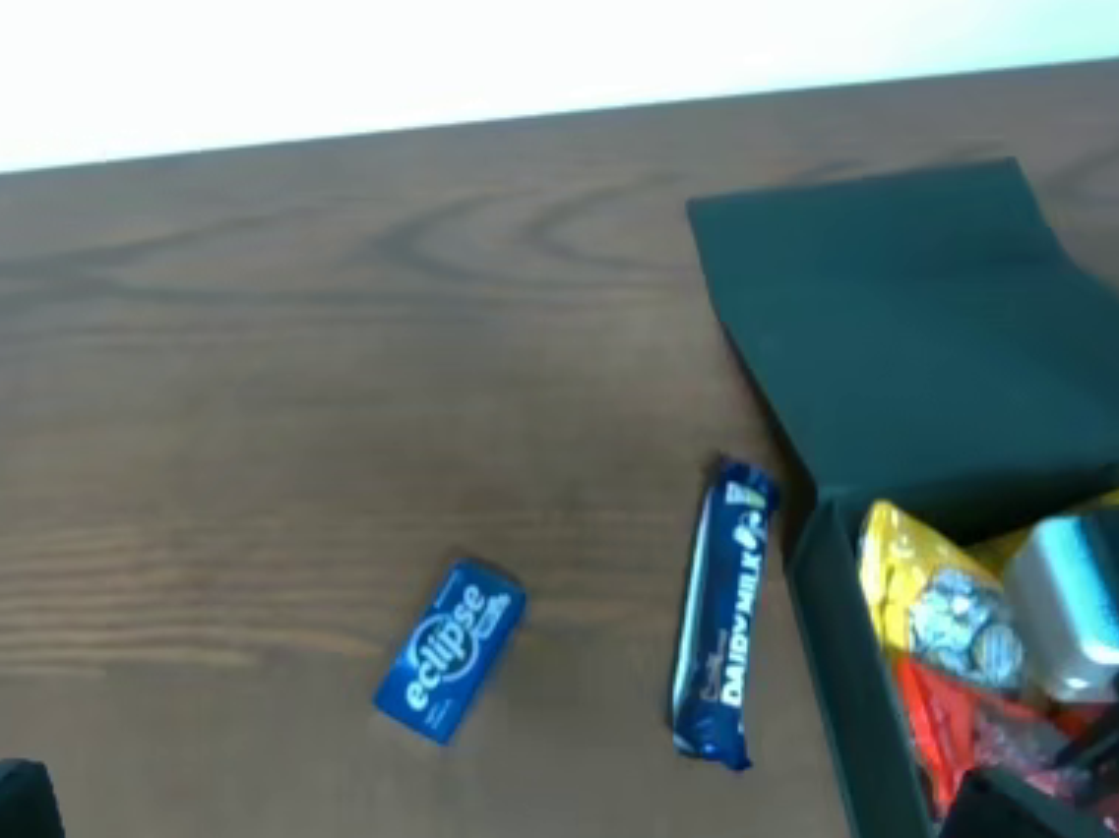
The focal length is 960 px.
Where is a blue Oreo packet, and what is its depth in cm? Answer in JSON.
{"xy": [462, 635], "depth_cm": 43.7}
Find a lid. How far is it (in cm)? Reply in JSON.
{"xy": [961, 367], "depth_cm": 46.6}
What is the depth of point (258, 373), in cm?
54.4
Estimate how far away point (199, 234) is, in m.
0.60
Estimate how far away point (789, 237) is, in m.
0.56
